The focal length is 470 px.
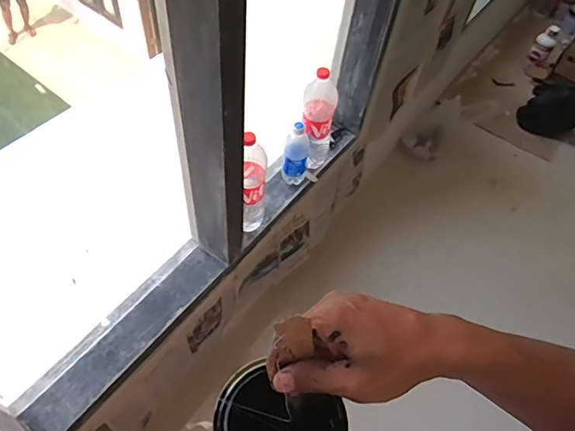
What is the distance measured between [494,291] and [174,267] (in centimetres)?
145.3

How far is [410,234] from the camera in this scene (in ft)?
6.822

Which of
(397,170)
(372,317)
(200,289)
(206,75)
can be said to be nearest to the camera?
(372,317)

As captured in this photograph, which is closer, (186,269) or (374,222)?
(186,269)

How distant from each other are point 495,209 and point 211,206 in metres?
1.327

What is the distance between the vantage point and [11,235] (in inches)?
57.19

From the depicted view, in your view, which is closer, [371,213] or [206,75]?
[206,75]

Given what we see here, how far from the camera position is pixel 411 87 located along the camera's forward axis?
1675 millimetres

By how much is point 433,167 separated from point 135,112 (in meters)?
1.169

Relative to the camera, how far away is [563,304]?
188.2cm

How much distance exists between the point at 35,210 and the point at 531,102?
196.3 centimetres

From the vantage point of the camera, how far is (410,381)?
1.123 feet

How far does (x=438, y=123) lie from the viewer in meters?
1.819

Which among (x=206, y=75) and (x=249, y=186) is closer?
(x=206, y=75)

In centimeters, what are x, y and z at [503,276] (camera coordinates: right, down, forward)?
(88.1, 24.6, 197.4)

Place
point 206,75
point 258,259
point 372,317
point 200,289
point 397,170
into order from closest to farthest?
1. point 372,317
2. point 206,75
3. point 200,289
4. point 258,259
5. point 397,170

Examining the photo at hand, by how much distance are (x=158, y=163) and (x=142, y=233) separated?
0.804 feet

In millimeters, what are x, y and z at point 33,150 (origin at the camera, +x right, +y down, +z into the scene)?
(-810, -207, 1463)

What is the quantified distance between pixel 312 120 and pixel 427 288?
1.240m

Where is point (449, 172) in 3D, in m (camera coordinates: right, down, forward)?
(0.644, -0.176, 1.892)

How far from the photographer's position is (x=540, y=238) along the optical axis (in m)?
1.840

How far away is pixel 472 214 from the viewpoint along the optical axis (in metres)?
1.929

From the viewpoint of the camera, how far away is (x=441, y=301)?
2.135 metres
